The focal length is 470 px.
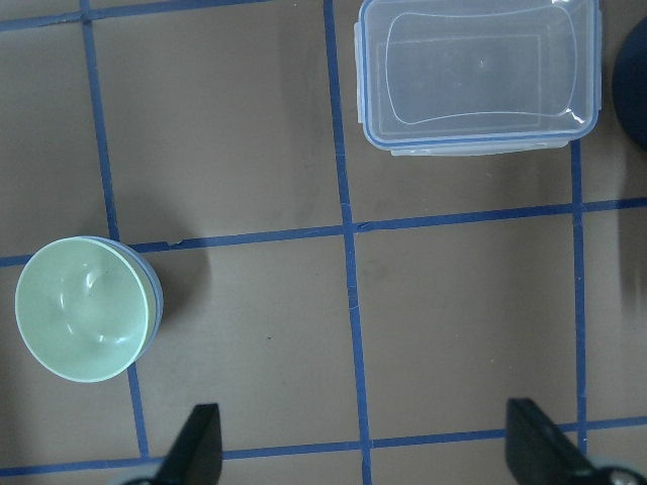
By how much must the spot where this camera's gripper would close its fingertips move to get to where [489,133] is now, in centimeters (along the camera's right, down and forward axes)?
(13.7, -15.6, 26.5)

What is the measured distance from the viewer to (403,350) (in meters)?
0.503

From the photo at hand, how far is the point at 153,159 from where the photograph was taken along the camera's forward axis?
1.589 ft

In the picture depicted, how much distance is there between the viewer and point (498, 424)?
51.0 centimetres

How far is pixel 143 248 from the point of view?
496mm

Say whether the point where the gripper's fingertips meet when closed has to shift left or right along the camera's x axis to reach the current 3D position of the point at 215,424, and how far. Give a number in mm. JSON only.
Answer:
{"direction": "left", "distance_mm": 44}

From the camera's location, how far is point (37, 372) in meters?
0.516

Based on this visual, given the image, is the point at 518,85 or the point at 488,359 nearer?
the point at 518,85

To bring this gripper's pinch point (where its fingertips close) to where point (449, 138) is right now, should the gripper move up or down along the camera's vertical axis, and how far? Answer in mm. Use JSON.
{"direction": "up", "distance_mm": 147}

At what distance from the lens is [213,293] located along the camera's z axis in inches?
19.69

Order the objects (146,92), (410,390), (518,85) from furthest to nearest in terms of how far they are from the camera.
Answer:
1. (410,390)
2. (146,92)
3. (518,85)

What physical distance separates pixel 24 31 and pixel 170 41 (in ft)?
0.488

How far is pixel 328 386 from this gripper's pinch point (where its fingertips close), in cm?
36.3

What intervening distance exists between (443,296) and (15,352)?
46.9cm

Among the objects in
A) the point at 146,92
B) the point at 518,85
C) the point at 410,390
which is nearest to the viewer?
the point at 518,85

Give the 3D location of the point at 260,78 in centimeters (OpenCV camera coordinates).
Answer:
(-6.6, -16.5, 47.3)

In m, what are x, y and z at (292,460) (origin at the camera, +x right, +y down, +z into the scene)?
(-0.036, 0.241, 0.520)

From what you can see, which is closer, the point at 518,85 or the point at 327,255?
the point at 518,85

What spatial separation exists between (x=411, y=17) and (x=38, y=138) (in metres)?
0.389

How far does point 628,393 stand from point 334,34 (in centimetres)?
48.9

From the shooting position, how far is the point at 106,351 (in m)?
0.479

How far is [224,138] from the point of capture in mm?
481

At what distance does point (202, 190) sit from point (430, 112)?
23.9cm

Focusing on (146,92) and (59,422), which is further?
(59,422)

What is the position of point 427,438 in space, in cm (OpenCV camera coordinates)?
(11.1, 21.4, 51.4)

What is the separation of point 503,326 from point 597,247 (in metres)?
0.127

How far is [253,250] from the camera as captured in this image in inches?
19.44
